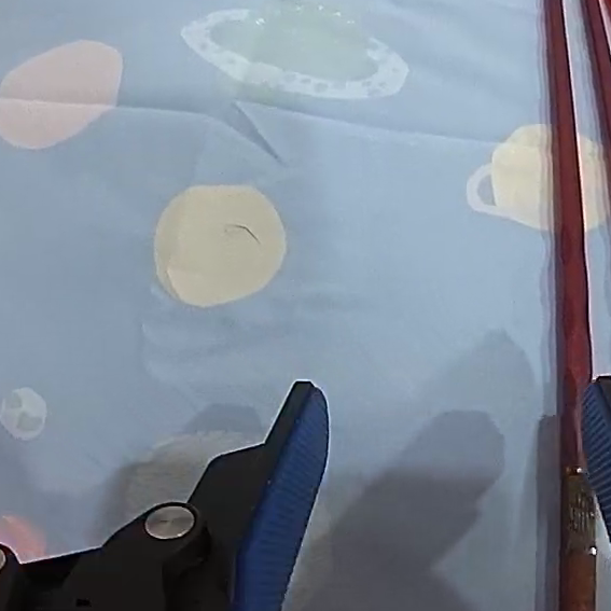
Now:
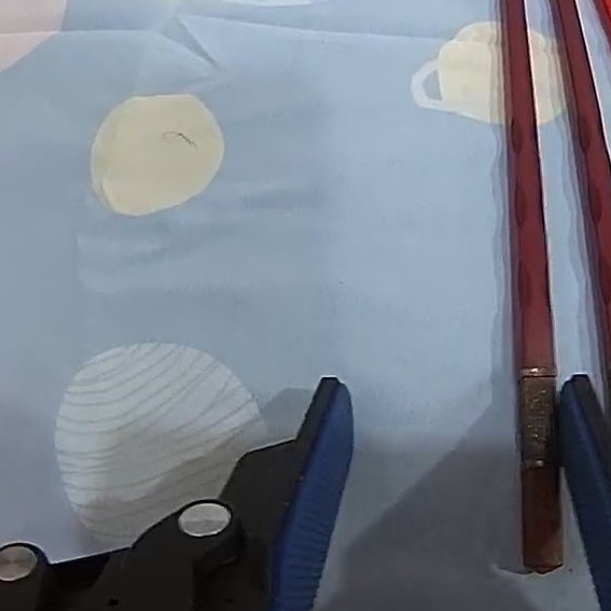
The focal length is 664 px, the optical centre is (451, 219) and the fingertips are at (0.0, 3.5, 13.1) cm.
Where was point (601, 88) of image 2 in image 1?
out of view
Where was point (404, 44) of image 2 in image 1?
[459, 147]
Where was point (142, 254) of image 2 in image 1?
[208, 347]
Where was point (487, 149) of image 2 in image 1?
[536, 256]
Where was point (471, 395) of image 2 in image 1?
[516, 488]
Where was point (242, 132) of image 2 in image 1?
[304, 230]
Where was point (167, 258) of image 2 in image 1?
[232, 351]
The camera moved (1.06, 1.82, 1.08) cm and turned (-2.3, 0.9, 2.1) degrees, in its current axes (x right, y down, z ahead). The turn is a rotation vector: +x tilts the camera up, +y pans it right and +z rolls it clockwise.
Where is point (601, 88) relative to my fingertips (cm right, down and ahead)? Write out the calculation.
Match in image 1: out of view, so can't triangulate
Estimated depth ≈ 16.4 cm
Right of the camera = (x - centre x) · depth / focal length = (601 - 451) · 16.4 / 664 = 3.7 cm
Down from the camera = (y - centre y) · depth / focal length = (88 - 219) · 16.4 / 664 = -3.2 cm
Offset = (right, down, depth) - fingertips = (3.7, -3.2, 16.4) - (0.0, 3.5, 13.1) = (3.7, -6.7, 3.3) cm
Between the fingers? no
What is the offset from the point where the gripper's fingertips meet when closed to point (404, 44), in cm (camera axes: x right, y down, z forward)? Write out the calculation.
Match in image 1: (459, 147)
Lens distortion: small
With the camera's turn undone = (459, 147) rotated by (2.3, -0.9, -2.1) degrees = (445, 120)
Parallax in y = 120 - 44 = 76 px
Pixels from centre = 120 - 219 = -99 px
Depth = (focal length · move down - pixels from centre · move ahead) / parallax = (664 · 1.82 - (-99) · 1.08) / 76 = (1208.48 - (-106.92)) / 76 = 1315.4 / 76 = 17.3 cm
Right of the camera = (x - centre x) · depth / focal length = (404 - 451) · 17.3 / 664 = -1.2 cm
Down from the camera = (y - centre y) · depth / focal length = (44 - 219) · 17.3 / 664 = -4.6 cm
Offset = (right, down, depth) - fingertips = (-1.2, -4.6, 17.3) - (0.0, 3.5, 13.1) = (-1.2, -8.1, 4.2) cm
Between the fingers? no
